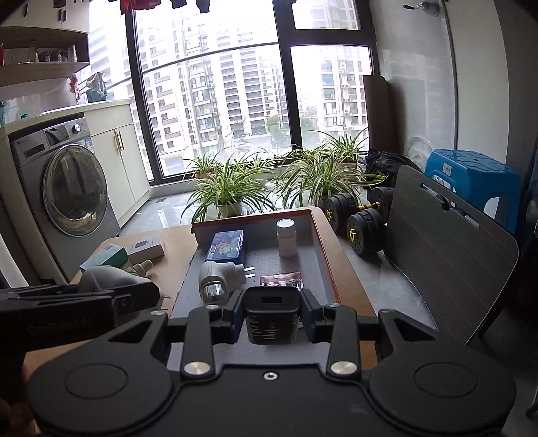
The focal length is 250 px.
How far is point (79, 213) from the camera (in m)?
1.030
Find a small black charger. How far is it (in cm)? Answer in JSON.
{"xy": [271, 319], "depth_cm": 12.2}
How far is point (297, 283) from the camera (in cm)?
32.6
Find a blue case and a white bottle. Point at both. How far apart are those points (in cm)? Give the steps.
Blue case: at (227, 246), depth ≈ 40.5 cm
White bottle: at (286, 237), depth ≈ 39.6 cm
Difference in the image plane ≈ 9.7 cm
Depth difference = 40.5 - 39.6 = 0.9 cm
Total distance = √(difference in the image plane² + depth difference²) = √(9.7² + 0.9²) = 9.7 cm
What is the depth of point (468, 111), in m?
0.761
